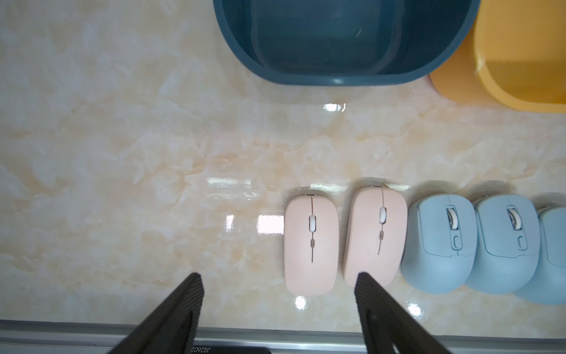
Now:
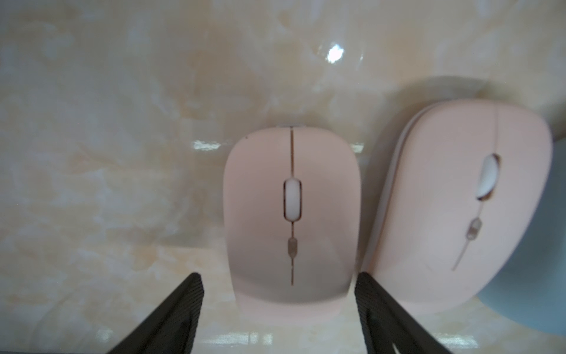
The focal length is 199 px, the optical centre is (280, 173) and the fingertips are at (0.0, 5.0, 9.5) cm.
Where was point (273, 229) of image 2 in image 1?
[304, 235]
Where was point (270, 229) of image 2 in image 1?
[303, 236]
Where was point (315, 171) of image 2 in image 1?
[321, 212]
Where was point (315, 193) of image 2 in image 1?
[321, 221]
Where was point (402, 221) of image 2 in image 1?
[354, 233]
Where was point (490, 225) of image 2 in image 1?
[387, 233]
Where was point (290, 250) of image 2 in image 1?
[311, 244]
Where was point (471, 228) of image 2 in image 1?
[380, 235]
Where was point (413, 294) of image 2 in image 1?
[365, 268]
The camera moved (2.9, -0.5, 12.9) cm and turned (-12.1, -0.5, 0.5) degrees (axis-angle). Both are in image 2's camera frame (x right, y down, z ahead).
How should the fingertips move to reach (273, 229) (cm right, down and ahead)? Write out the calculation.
Same point in image 1: (304, 235)
Lens distortion: small, but non-square pixels can throw off triangulation
Estimated depth: about 8.0 cm
Right of the camera = (x - centre x) * depth / focal length = (273 - 280) * 8.0 / 199 = -0.3 cm
Down from the camera = (y - centre y) * depth / focal length = (229 - 173) * 8.0 / 199 = 2.3 cm
Offset = (right, down, depth) - fingertips = (-0.3, 2.3, 8.0) - (0.0, 5.0, 9.5) = (-0.3, -2.7, -1.5) cm
Would the fingertips close on that exact spot? no
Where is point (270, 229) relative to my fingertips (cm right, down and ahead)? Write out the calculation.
Same point in image 1: (303, 236)
Lens distortion: small, but non-square pixels can throw off triangulation
Estimated depth: about 8.0 cm
Right of the camera = (x - centre x) * depth / focal length = (270 - 280) * 8.0 / 199 = -0.4 cm
Down from the camera = (y - centre y) * depth / focal length = (229 - 173) * 8.0 / 199 = 2.3 cm
Offset = (right, down, depth) - fingertips = (-0.4, 2.3, 8.0) - (0.0, 5.0, 9.5) = (-0.4, -2.7, -1.5) cm
Would the fingertips close on that exact spot? no
